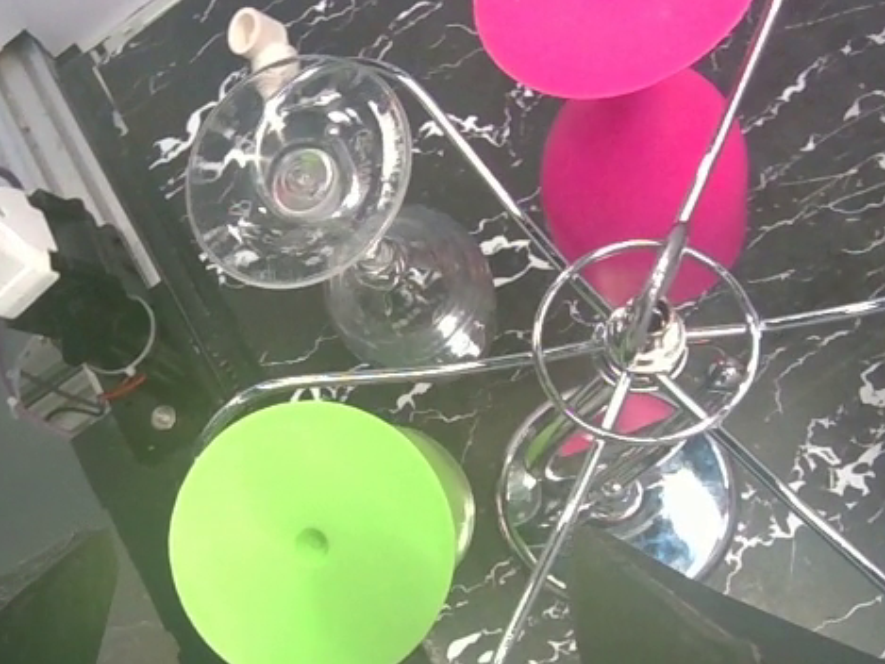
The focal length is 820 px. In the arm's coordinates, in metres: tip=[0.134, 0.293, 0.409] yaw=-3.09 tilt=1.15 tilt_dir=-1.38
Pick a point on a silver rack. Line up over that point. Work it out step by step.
Silver rack: pixel (621, 346)
Where the gripper would land: (409, 572)
Error right in the image ≈ 0.057 m
Error up in the image ≈ 0.056 m
Image right, in the arm's axes = (cos(yaw), sin(yaw)) = (cos(-3.09), sin(-3.09)) = (-0.999, -0.052)
Image up, in the arm's axes = (-sin(yaw), cos(yaw)) = (0.052, -0.999)
Move = error right × image right + error up × image up = 0.057 × (-0.999, -0.052) + 0.056 × (0.052, -0.999) = (-0.054, -0.059) m
Goal = tip + move = (0.134, 0.293) + (-0.054, -0.059) = (0.080, 0.234) m
Distance to move = √((-0.054)² + (-0.059)²) = 0.080 m
Lined up already (within 0.02 m)? 0.080 ≥ 0.02, so no
